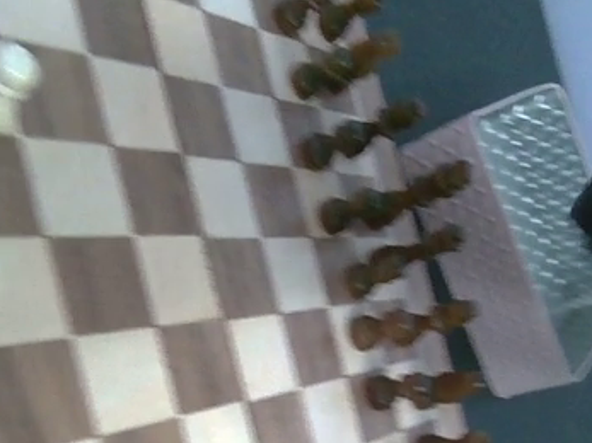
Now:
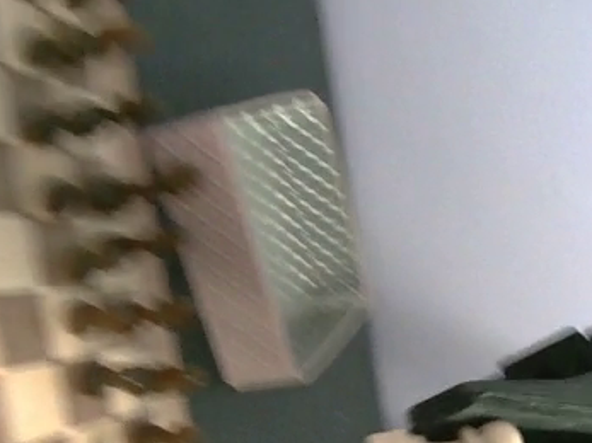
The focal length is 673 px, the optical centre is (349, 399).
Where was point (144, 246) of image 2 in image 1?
[419, 253]
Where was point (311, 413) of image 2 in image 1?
[578, 420]
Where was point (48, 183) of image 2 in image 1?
[326, 204]
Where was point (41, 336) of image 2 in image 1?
[332, 353]
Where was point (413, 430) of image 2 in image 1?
moved
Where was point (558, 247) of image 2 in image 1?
out of view
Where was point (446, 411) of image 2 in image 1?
moved
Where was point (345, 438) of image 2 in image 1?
out of view
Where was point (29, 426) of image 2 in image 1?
out of view
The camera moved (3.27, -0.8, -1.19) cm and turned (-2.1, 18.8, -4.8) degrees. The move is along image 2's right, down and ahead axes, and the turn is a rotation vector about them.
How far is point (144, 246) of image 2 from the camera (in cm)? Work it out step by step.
Match in image 1: (419, 253)
Lens distortion: small
With the camera's turn undone = (419, 253) rotated by (2.1, -18.8, 4.8) degrees = (209, 221)
Disparity in x = 209 - 144 = 65 px
Pixels from centre = 209 - 349 = -140 px
Depth = (focal length · move right - pixels from centre · move ahead) / disparity = (673 · 3.27 - (-140) · (-1.19)) / 65 = (2200.71 - 166.6) / 65 = 2034.11 / 65 = 31.3 cm
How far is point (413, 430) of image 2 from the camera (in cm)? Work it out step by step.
Match in image 1: it moved, so can't triangulate
Depth ≈ 12.6 cm
